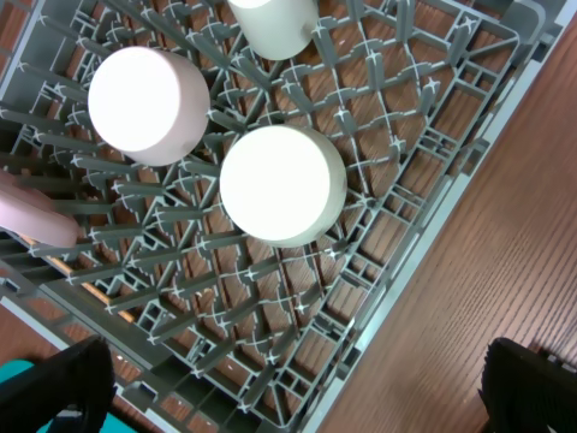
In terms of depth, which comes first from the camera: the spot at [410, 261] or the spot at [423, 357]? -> the spot at [410, 261]
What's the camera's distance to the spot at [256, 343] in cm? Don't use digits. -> forty-two centimetres
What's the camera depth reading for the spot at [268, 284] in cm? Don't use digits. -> forty-three centimetres
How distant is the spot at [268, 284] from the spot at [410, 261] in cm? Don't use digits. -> seventeen centimetres
